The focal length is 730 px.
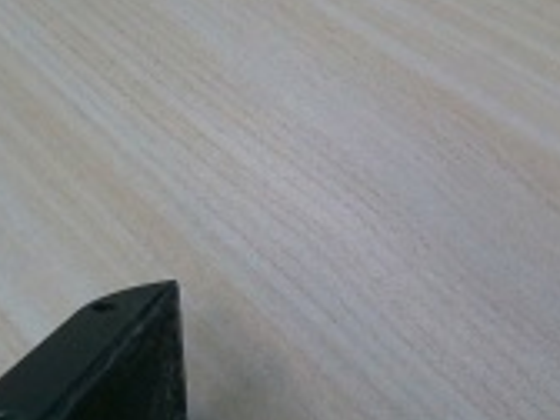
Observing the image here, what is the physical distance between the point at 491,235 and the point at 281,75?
2.00 inches

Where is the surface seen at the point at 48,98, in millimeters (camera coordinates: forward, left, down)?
(143, 42, -20)

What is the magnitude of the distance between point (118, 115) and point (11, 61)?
1.05 inches

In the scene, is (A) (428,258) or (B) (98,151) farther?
(B) (98,151)

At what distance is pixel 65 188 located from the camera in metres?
0.131

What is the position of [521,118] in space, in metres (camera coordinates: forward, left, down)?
(0.127, -0.043, -0.017)

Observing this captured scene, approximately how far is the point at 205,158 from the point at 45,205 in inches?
1.09

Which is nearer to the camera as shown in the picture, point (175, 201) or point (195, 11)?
point (175, 201)

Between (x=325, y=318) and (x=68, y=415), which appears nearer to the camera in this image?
(x=68, y=415)

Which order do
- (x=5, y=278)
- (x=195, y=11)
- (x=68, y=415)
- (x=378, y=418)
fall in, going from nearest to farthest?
(x=68, y=415)
(x=378, y=418)
(x=5, y=278)
(x=195, y=11)

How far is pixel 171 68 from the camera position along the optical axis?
14.4 centimetres

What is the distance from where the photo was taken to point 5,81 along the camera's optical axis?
0.147 metres

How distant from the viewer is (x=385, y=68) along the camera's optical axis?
5.41 inches

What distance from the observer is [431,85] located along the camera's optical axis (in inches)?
5.26

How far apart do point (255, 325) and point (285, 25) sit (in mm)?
64

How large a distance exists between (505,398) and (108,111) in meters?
0.087

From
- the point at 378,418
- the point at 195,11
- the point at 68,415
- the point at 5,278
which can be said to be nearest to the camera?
the point at 68,415

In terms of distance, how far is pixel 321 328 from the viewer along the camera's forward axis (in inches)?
4.32

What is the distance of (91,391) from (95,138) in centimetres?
7.7

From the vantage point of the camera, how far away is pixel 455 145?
4.93 inches

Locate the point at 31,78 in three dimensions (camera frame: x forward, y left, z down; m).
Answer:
(0.146, 0.045, -0.024)

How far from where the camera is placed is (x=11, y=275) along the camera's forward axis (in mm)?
123

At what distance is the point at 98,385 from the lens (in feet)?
0.222
